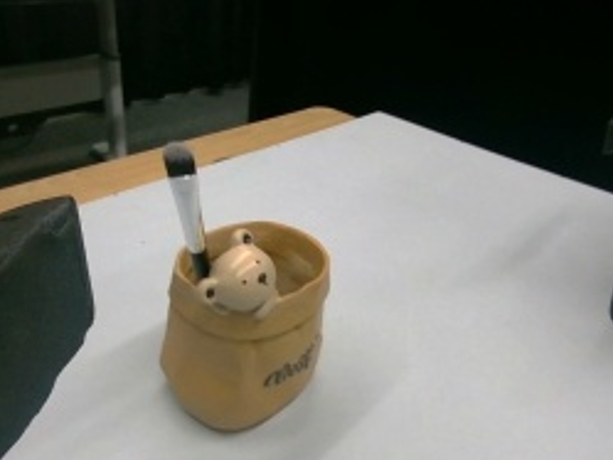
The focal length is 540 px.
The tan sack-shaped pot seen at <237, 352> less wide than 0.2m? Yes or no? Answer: Yes.
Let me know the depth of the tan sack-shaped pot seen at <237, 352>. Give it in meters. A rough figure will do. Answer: 0.24
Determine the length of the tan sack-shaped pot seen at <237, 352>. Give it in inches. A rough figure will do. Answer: 4
